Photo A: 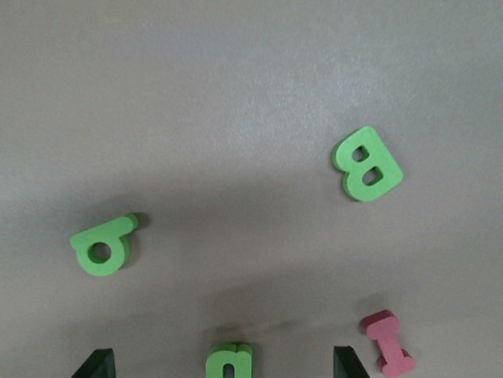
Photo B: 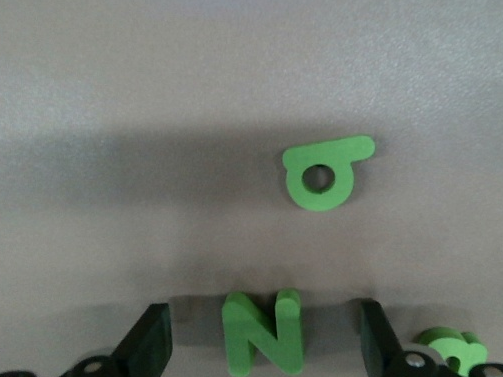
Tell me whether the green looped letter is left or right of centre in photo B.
Right
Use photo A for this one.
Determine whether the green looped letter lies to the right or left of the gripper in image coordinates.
Left
